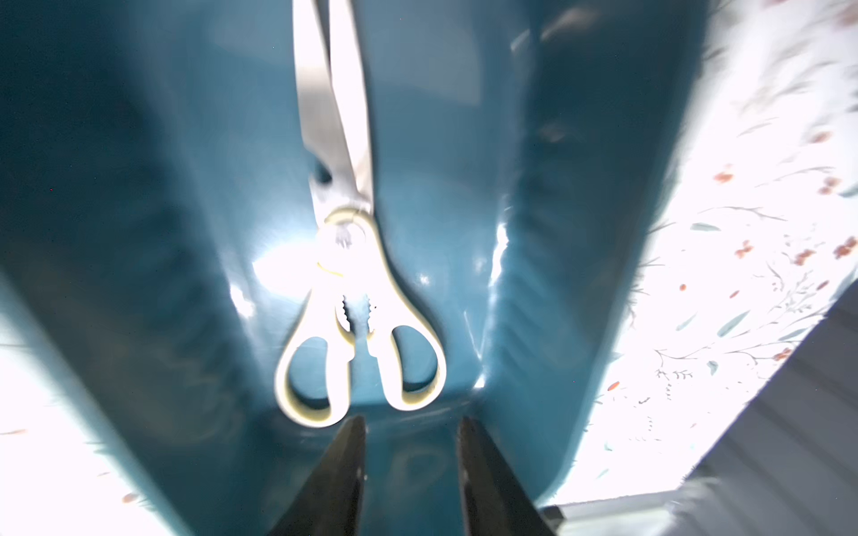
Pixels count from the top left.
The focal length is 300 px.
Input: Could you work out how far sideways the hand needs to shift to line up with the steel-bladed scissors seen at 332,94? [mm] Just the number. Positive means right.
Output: -33
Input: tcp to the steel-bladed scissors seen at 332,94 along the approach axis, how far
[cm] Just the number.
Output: 6.4
